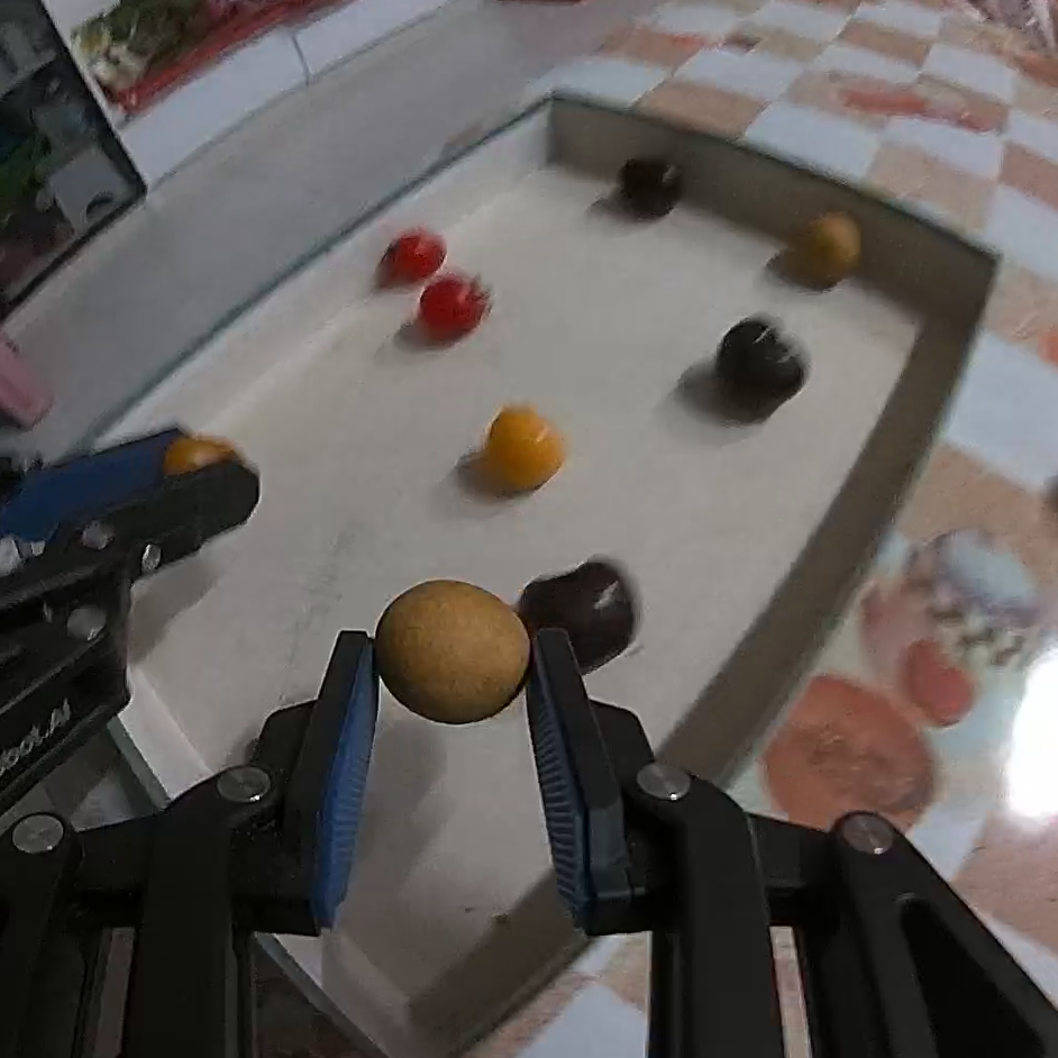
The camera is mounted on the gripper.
Tearing strips off a print of this image starting at its top, which of the tan round fruit @ (x=449, y=644) or the red cherry tomato @ (x=455, y=303) is torn away first?
the red cherry tomato
In top-left-origin pixel coordinates, would checking whether the y of the red cherry tomato @ (x=455, y=303) is below the y of the tan round fruit @ (x=449, y=644) numerically return true?
yes
